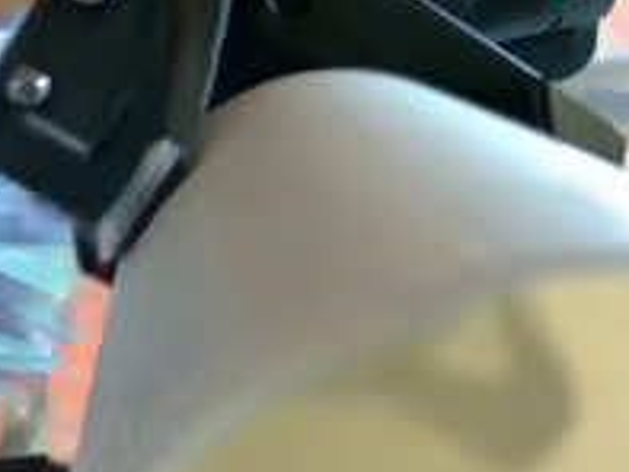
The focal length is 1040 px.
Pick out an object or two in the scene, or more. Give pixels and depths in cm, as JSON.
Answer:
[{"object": "cup wall", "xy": [531, 425], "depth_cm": 13.3}]

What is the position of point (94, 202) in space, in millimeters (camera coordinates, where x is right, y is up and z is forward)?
(-29, 4, 136)

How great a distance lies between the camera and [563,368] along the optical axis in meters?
0.129

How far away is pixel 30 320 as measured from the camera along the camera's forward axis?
1.102 m

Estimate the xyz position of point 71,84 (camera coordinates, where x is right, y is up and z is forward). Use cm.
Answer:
(-3.6, 2.3, 15.2)

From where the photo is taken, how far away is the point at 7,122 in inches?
6.12

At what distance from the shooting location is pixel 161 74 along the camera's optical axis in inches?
5.43

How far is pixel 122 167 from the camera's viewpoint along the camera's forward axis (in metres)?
0.134

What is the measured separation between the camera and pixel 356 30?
19.4cm

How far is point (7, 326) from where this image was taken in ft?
3.614

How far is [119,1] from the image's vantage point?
0.153 m
